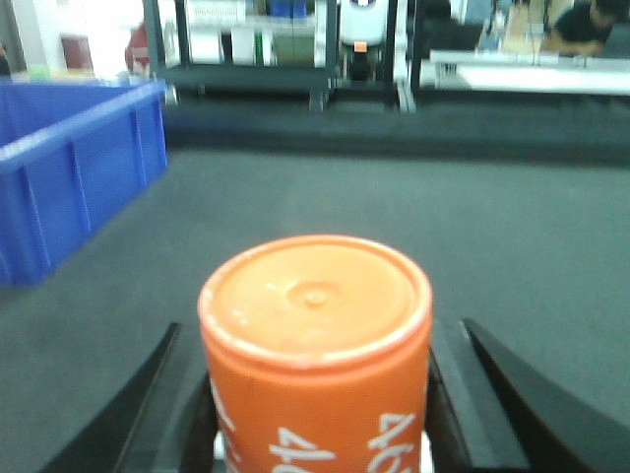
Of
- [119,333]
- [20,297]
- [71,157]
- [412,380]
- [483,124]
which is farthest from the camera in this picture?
[483,124]

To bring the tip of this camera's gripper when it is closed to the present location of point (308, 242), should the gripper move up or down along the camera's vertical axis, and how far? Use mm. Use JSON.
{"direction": "up", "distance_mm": 25}

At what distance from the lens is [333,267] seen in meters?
0.100

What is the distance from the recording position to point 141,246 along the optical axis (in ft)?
2.331

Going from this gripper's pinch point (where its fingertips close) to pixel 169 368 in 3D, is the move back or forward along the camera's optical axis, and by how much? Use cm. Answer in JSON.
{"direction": "back", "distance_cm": 2.5}

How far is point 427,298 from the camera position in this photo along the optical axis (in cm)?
8.9

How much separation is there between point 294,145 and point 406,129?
9.71 inches

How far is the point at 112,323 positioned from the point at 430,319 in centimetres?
53.0

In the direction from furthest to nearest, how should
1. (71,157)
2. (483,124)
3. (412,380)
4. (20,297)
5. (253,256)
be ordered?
(483,124), (71,157), (20,297), (253,256), (412,380)

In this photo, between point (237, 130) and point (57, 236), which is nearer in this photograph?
point (57, 236)

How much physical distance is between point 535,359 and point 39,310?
54.4cm

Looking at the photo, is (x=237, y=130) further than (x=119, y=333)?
Yes

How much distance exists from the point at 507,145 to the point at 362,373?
3.446 feet

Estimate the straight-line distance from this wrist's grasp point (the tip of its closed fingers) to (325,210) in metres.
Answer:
0.708

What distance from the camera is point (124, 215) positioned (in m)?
0.808

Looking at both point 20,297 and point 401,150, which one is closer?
point 20,297

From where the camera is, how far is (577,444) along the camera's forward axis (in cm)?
7.1

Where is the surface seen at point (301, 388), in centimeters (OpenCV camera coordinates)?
(-0.2, 2.6, 7.6)

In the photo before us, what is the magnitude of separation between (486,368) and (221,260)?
1.985 feet

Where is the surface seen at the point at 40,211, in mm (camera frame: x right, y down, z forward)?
(-337, -10, 608)

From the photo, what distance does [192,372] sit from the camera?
10.4 cm

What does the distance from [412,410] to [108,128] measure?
763 millimetres

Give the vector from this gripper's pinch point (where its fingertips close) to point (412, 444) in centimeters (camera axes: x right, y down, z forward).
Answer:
(1.8, 1.1, -3.1)

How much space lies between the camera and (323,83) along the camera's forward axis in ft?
5.723

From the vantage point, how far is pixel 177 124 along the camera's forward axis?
3.666ft

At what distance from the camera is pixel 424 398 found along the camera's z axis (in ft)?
0.304

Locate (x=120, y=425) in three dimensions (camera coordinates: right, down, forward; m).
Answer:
(-0.031, 0.033, 0.080)
